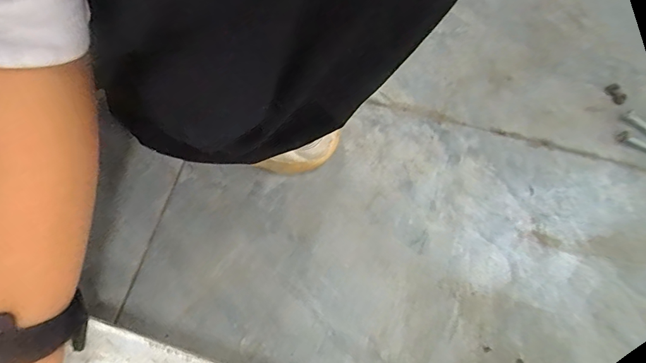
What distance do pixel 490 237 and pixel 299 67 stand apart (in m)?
0.331

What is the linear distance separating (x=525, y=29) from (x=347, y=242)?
0.378 meters

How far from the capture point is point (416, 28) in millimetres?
145

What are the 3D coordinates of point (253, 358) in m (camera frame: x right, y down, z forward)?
(-0.068, 0.171, 0.412)

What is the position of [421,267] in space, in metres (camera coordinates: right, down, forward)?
(0.102, 0.089, 0.438)

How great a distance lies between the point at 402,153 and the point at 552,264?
0.639ft

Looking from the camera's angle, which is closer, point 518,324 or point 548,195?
point 518,324

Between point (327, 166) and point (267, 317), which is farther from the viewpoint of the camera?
point (327, 166)

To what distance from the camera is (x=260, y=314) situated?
424 mm

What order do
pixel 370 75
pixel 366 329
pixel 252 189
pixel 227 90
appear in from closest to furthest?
pixel 370 75
pixel 227 90
pixel 366 329
pixel 252 189

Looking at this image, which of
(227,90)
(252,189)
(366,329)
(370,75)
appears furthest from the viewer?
(252,189)

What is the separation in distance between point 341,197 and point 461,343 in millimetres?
187

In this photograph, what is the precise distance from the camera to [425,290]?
0.429 metres

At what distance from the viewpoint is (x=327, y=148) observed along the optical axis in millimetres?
442

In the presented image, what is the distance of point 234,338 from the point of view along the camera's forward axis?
417 mm

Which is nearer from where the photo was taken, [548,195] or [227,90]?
[227,90]

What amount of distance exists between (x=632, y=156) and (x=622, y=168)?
18 mm

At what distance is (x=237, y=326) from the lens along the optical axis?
1.380 ft

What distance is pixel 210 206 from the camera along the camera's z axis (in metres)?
0.457

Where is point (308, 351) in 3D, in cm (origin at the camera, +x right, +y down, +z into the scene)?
(-1.4, 16.6, 41.3)

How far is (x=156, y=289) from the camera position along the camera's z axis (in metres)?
0.434

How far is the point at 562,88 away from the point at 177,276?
0.500 meters

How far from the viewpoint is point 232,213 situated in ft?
1.496
